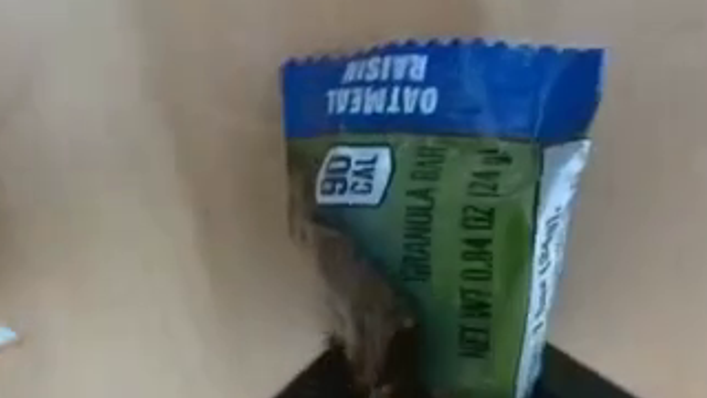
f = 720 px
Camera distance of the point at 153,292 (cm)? 12 cm from the camera.
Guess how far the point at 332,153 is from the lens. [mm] Roughly 86 mm from the viewpoint.
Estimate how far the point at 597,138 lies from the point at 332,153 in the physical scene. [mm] roughly 42 mm
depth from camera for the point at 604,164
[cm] 11 cm, roughly.
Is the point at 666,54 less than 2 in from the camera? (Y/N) N
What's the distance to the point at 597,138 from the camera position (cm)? Close to 10 cm.
